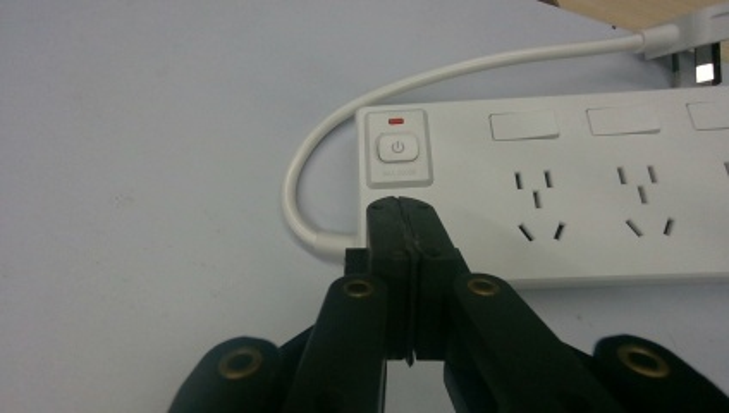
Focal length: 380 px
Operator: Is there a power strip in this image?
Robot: Yes.
